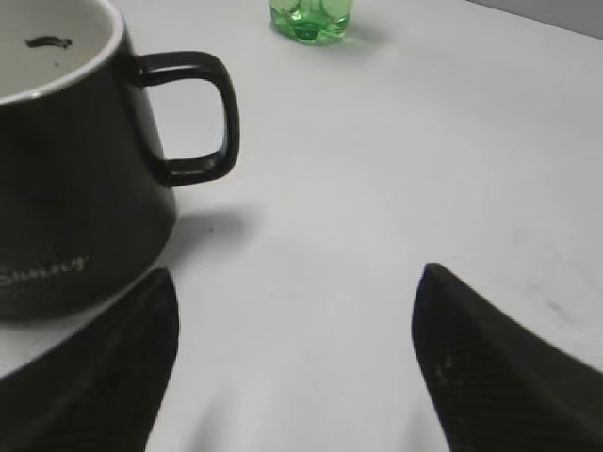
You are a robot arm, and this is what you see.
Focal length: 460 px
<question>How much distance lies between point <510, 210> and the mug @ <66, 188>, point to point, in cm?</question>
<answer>19.6</answer>
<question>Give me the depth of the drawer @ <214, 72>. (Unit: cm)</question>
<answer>Not found</answer>
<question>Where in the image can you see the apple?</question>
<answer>Can't see any apple</answer>
